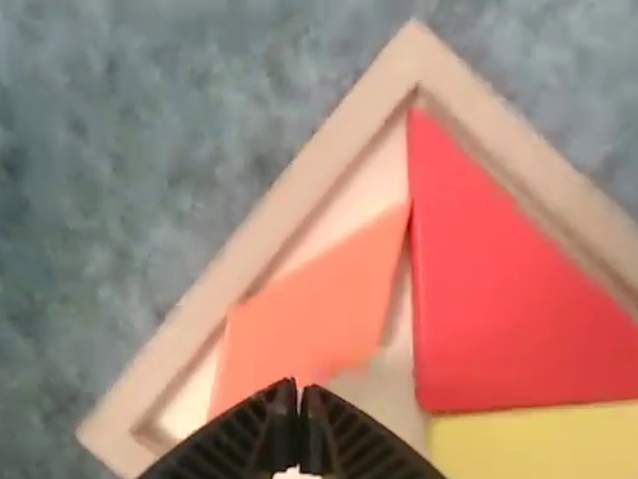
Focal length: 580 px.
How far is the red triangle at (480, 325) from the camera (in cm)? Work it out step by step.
Physical size ≈ 4.6 cm
Endpoints: (417, 389), (558, 247)
Size in the image = sqrt((558 - 417)^2 + (389 - 247)^2) = 200 px
Distance from the camera = focal length * physical size / size in the image = 580 * 4.6 / 200 = 13.3 cm
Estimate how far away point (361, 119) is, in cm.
13.0
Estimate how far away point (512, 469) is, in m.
0.14
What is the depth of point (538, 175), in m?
0.13
